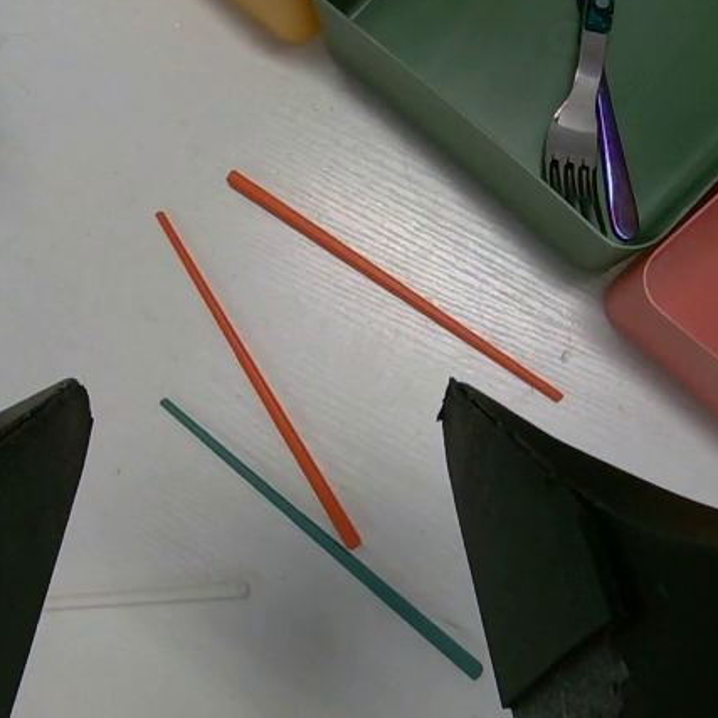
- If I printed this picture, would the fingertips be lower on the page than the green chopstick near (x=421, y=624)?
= no
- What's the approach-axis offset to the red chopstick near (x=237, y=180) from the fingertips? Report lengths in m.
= 0.179
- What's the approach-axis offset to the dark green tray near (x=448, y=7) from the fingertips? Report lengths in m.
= 0.240
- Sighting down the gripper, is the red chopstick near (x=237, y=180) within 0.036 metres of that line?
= no
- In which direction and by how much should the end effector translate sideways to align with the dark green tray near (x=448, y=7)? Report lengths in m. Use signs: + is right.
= 0.080
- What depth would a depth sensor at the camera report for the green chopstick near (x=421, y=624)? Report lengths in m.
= 0.292
